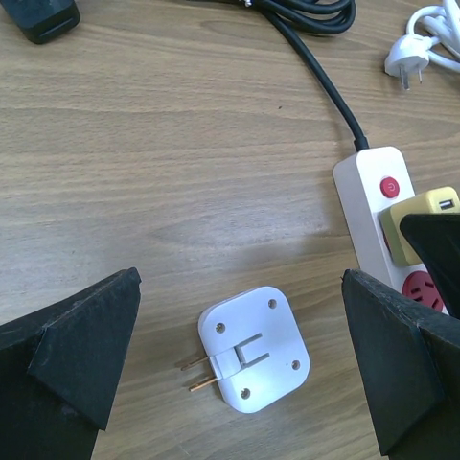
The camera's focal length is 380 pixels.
Quick one: fingertip distance to the white adapter at 249,333? Report lengths in m. Use a full sentence.
Answer:
From the fingertips, the distance to the white adapter at 249,333 comes to 0.081 m.
Is the black plug at 43,19 on the gripper's right or left side? Use a full sentence.
Answer:
Relative to my fingers, the black plug at 43,19 is on my left.
would 0.1 m of forward travel leave the gripper short of the black plug at 43,19
Answer:
Yes
